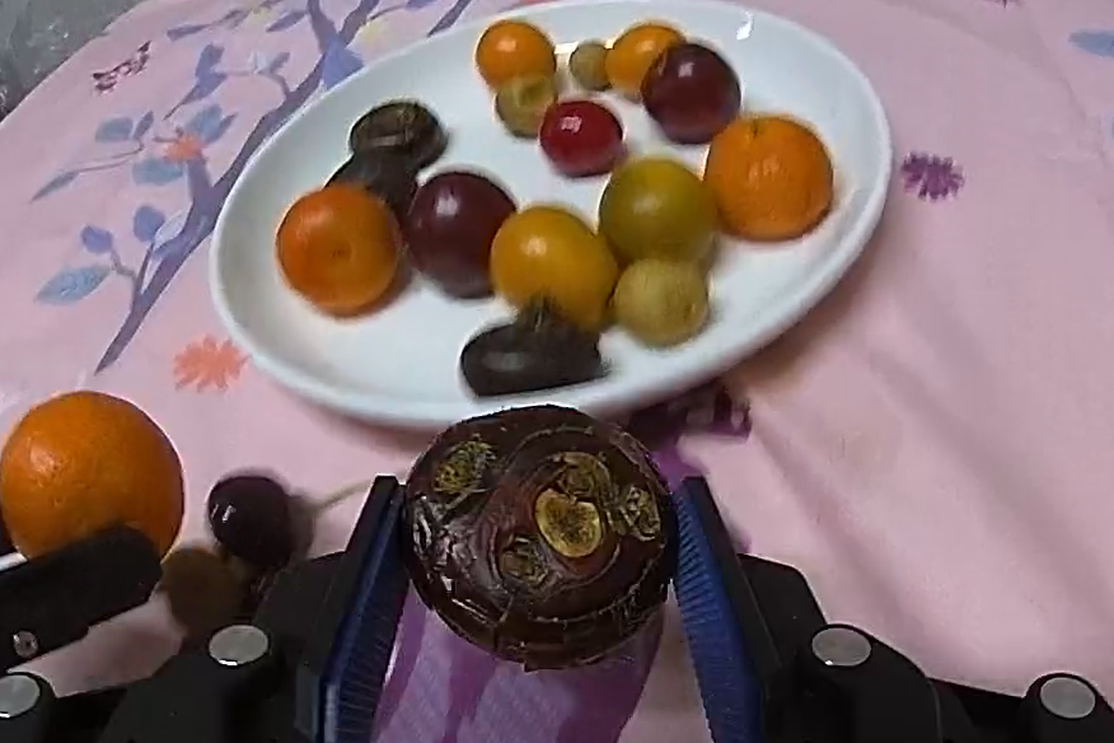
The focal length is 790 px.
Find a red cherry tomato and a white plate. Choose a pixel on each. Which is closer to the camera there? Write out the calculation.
Red cherry tomato: at (584, 136), depth ≈ 29.6 cm
White plate: at (393, 360), depth ≈ 25.8 cm
Compare the depths: 25.8 < 29.6
Answer: white plate
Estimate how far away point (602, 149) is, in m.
0.297
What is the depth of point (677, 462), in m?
0.214
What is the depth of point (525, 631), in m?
0.105
